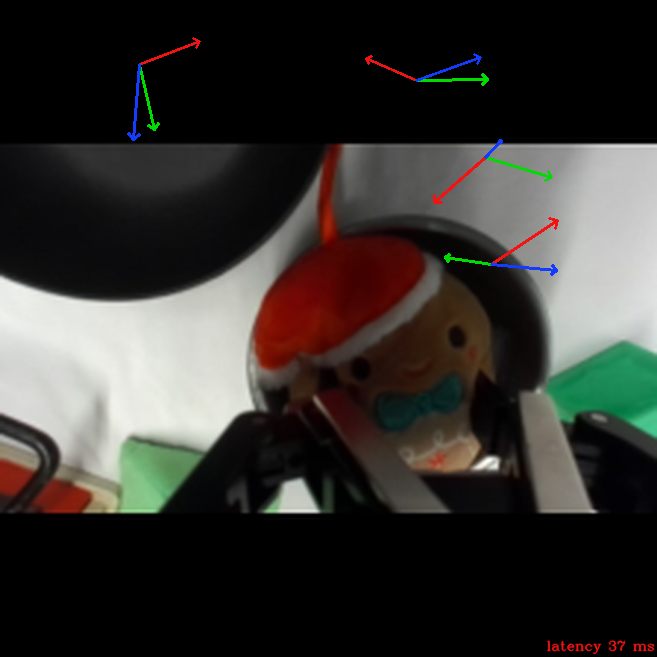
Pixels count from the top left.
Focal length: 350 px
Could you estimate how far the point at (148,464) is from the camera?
~20.0 cm.

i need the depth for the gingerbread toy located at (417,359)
~12.0 cm.

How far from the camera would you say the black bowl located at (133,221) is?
~17.2 cm.

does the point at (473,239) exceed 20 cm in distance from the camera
No.

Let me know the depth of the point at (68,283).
~13.0 cm.

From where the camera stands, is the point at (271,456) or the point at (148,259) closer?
The point at (271,456).

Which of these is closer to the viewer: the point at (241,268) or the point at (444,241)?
The point at (444,241).

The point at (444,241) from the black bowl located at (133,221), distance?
~14.6 cm.

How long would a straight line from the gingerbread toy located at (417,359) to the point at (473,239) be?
~6.0 cm.

